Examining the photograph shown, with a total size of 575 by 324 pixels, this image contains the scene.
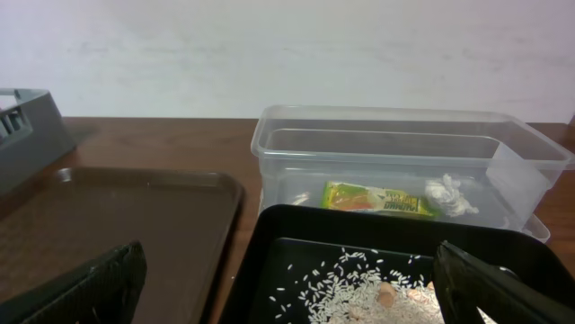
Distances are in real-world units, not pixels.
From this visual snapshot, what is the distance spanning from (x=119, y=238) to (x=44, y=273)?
0.071 m

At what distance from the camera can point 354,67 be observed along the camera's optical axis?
0.560 meters

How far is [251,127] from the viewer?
0.582 metres

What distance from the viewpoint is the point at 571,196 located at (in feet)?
1.284

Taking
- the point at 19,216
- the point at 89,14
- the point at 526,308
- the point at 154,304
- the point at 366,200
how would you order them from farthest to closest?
the point at 89,14 → the point at 19,216 → the point at 366,200 → the point at 154,304 → the point at 526,308

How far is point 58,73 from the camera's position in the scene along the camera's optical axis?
59.0cm

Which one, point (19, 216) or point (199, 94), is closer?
point (19, 216)

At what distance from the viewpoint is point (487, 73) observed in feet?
1.820

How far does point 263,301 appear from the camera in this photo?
26.2 cm

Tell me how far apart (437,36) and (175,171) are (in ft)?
1.674

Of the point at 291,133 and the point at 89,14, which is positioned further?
the point at 89,14

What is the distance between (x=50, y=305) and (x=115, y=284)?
0.022 meters

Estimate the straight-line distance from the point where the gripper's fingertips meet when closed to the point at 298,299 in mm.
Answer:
191

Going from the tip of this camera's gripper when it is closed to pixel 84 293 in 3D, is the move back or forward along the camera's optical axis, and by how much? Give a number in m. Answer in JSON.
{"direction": "back", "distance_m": 0.028}

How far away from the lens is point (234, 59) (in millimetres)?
562

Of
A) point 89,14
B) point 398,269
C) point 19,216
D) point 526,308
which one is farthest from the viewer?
point 89,14

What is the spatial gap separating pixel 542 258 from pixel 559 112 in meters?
0.499

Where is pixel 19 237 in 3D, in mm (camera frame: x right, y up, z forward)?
(-303, -87, 330)

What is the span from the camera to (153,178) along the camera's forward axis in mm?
419

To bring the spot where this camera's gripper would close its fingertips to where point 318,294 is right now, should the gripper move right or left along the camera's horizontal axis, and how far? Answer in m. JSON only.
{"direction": "right", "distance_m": 0.031}

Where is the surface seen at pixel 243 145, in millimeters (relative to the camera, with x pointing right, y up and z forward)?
(-72, 27, 519)

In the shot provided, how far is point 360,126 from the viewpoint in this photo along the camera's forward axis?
39.2cm

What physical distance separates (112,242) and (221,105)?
359 millimetres

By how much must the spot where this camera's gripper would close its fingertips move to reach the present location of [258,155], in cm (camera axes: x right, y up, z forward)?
(-2.6, 4.0, 19.5)

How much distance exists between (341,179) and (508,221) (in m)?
0.208

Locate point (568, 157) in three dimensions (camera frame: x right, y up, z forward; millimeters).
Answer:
(272, 3, 278)

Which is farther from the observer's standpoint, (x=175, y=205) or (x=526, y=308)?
(x=175, y=205)
